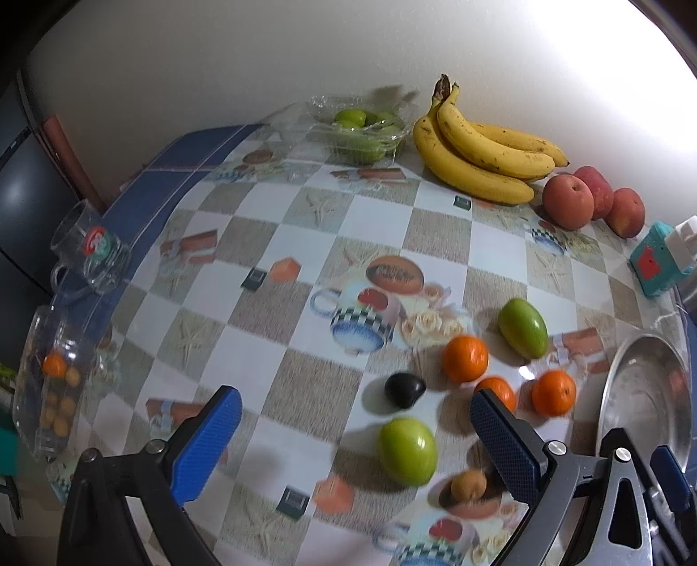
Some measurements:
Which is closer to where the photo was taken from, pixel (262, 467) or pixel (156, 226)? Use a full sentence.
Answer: Between pixel (262, 467) and pixel (156, 226), the lens is nearest to pixel (262, 467).
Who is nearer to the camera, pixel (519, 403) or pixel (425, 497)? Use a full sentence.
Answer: For pixel (519, 403) versus pixel (425, 497), closer to the camera is pixel (425, 497).
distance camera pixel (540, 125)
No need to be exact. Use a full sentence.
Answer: The scene depth at pixel (540, 125) is 0.29 m.
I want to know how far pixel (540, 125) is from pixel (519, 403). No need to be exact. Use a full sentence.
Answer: As the crow flies, pixel (540, 125) to pixel (519, 403) is 0.38 m.
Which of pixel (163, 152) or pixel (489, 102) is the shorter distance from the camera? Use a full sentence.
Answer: Between pixel (163, 152) and pixel (489, 102), the one more in the foreground is pixel (489, 102).
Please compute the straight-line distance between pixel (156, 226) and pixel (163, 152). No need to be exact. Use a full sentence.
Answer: Pixel (156, 226) and pixel (163, 152) are 0.30 m apart.
